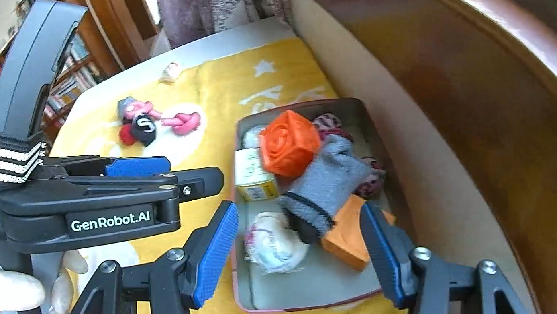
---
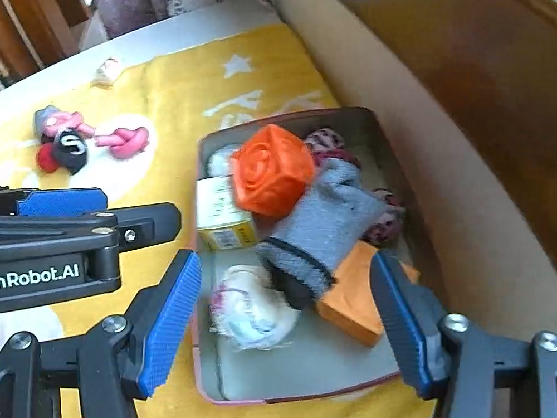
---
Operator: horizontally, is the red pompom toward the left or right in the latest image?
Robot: left
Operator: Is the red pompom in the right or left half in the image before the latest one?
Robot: left
